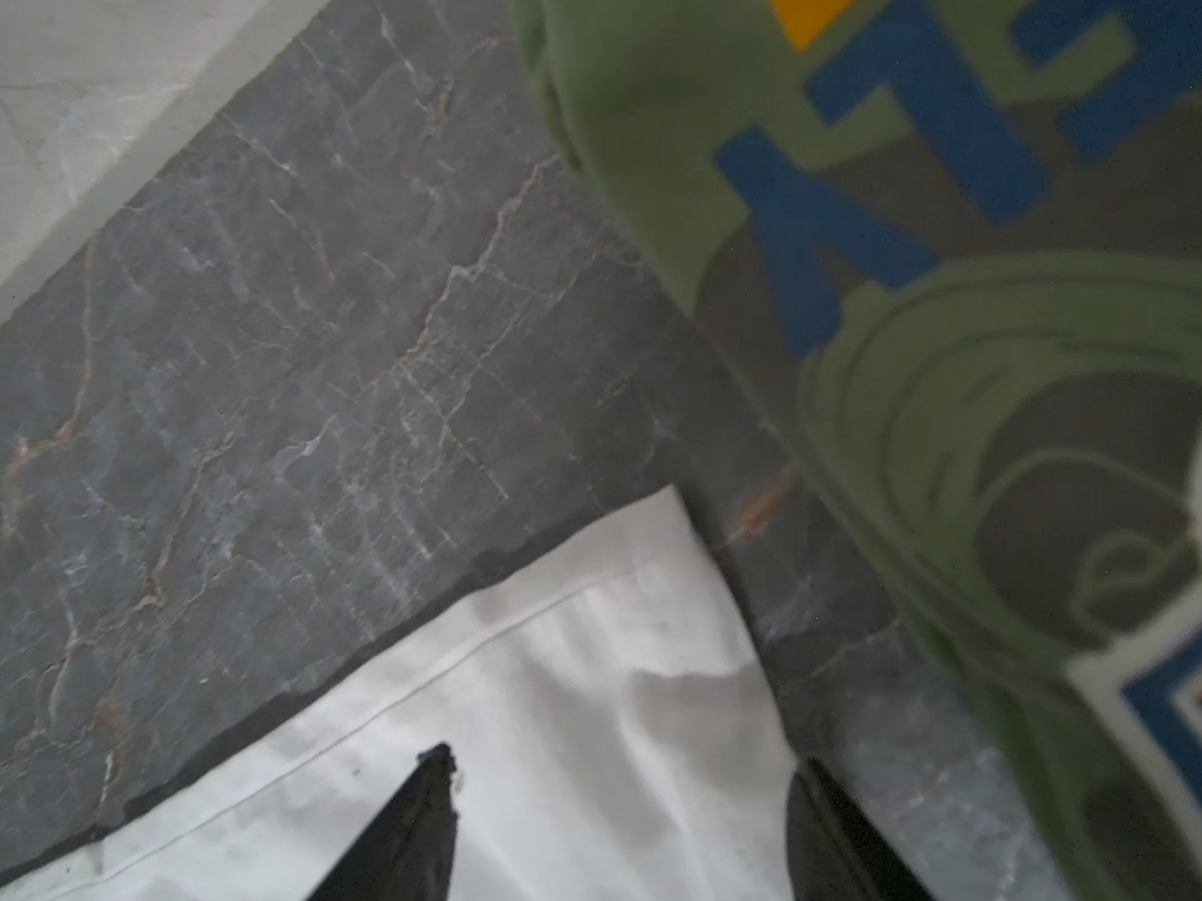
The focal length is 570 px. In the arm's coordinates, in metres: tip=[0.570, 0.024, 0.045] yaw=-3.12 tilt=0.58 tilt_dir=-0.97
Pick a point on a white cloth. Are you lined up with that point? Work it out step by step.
White cloth: at (586, 682)
Where the gripper would land: (683, 717)
Gap right in the picture ≈ -0.023 m
Gap up in the picture ≈ 0.004 m
Picture right, in the arm's axes = (cos(yaw), sin(yaw)) = (cos(-3.12), sin(-3.12)) = (-1.000, -0.022)
Picture up, in the arm's axes = (-sin(yaw), cos(yaw)) = (0.022, -1.000)
Move = gap right × picture right + gap up × picture up = -0.023 × (-1.000, -0.022) + 0.004 × (0.022, -1.000) = (0.023, -0.003) m
New position = tip + move = (0.570, 0.024) + (0.023, -0.003) = (0.593, 0.021) m
Distance to move = √(0.023² + (-0.003)²) = 0.023 m
Lined up (within 0.02 m)? 0.023 ≥ 0.02, so no
